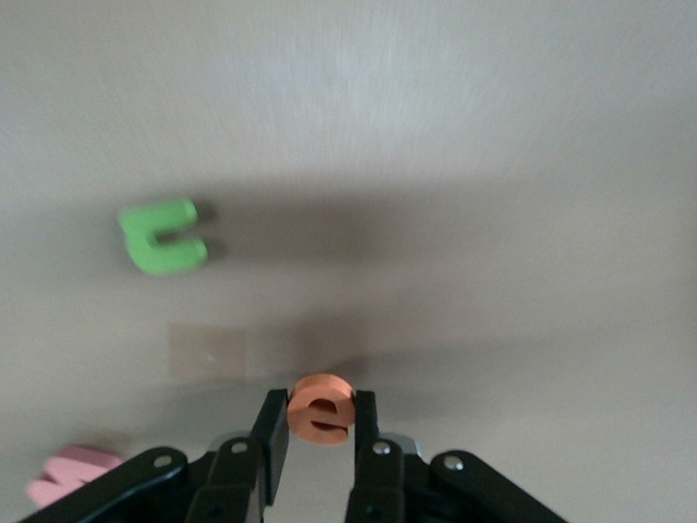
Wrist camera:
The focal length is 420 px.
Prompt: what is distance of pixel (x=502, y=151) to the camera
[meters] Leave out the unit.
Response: 0.149

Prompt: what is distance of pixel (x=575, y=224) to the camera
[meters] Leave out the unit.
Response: 0.156

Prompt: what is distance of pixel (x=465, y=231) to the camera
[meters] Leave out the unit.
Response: 0.155

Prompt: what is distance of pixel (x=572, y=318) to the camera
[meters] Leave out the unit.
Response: 0.164

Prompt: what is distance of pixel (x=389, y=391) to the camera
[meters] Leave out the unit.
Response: 0.169

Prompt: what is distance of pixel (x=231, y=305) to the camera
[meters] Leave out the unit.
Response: 0.160

